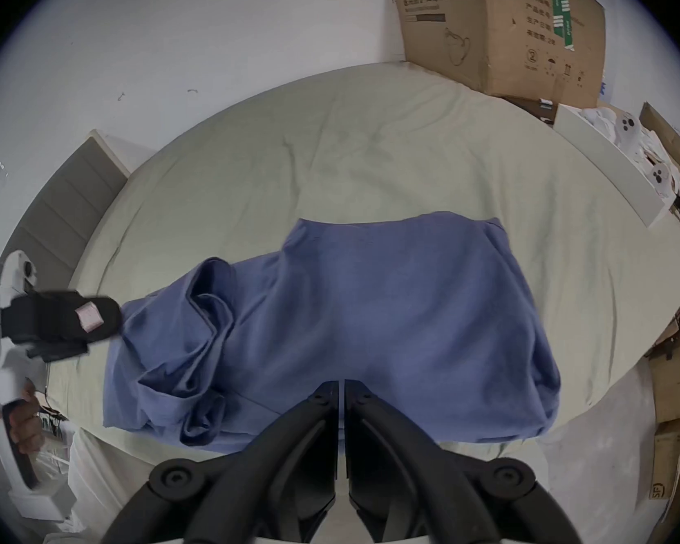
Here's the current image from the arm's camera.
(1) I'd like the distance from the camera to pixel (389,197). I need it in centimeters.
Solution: The depth is 23.7 centimeters.
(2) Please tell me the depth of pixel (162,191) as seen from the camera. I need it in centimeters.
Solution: Its depth is about 43.6 centimeters.
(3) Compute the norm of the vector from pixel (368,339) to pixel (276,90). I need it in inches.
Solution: Looks like 37.9 inches.
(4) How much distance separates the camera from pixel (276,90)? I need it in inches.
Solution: It's about 27.6 inches away.
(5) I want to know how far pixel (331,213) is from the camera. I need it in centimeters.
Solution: I'd say 24.1 centimeters.
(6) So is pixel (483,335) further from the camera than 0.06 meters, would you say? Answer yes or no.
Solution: yes
